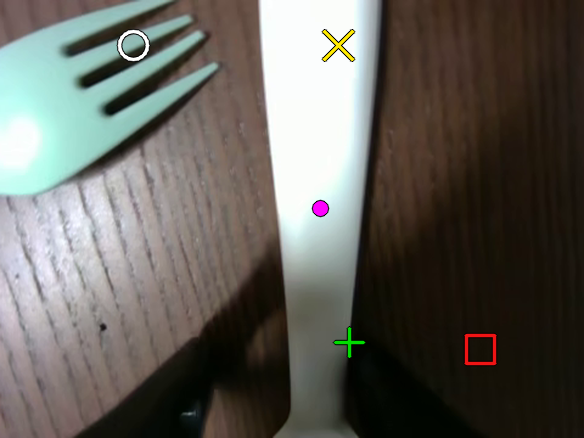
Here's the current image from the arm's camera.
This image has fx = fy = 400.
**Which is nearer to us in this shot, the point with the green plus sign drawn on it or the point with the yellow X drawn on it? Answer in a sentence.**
That's the point with the yellow X drawn on it.

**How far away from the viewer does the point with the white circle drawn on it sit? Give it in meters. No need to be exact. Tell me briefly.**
0.08 metres from the camera.

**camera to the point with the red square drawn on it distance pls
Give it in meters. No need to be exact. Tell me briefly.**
Roughly 0.10 metres from the viewpoint.

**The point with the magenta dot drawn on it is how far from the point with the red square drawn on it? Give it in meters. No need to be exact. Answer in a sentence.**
It's about 0.06 metres.

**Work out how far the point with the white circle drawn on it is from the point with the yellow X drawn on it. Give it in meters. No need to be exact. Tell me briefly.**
Looks like 0.04 metres.

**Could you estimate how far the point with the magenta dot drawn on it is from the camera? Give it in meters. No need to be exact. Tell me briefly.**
Estimated at 0.08 metres.

